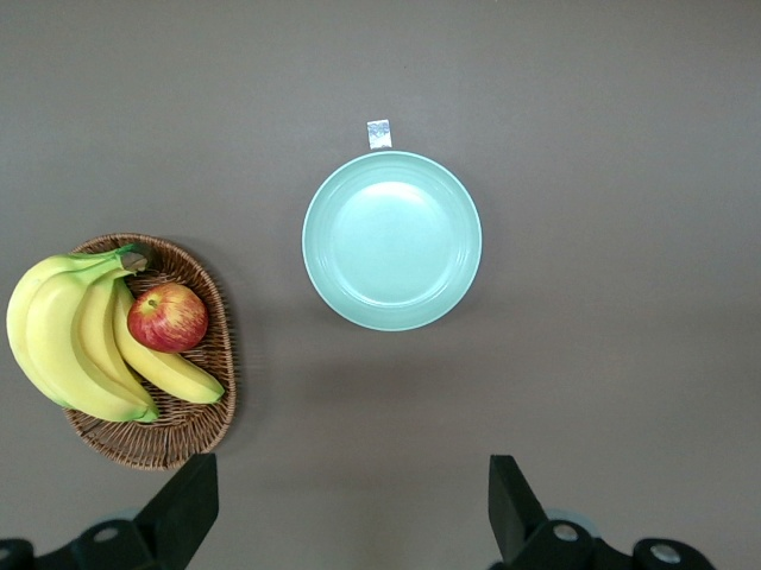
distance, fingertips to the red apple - 0.383 meters.
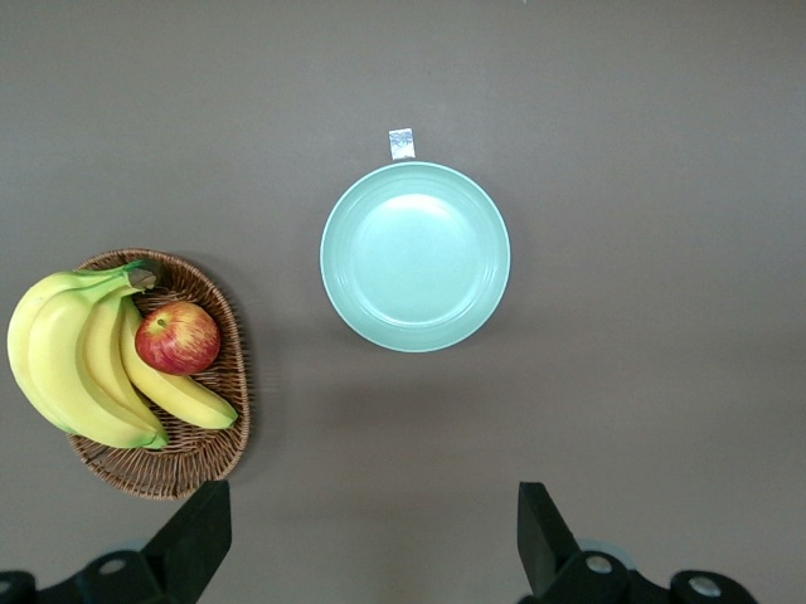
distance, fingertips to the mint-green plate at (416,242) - 0.385 meters.
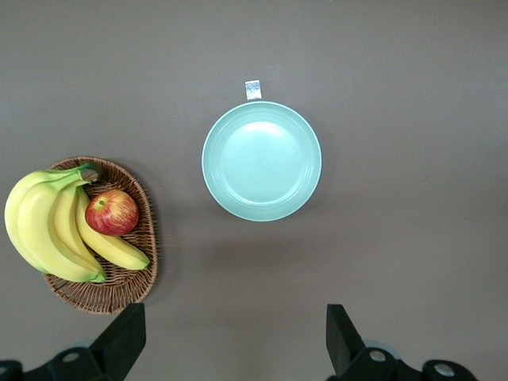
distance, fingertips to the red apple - 0.383 meters.
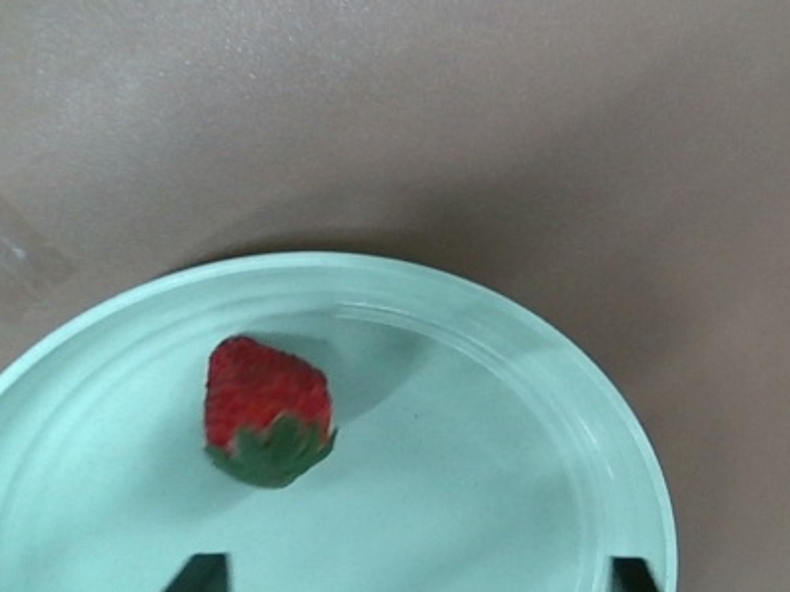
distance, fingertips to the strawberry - 0.052 meters.
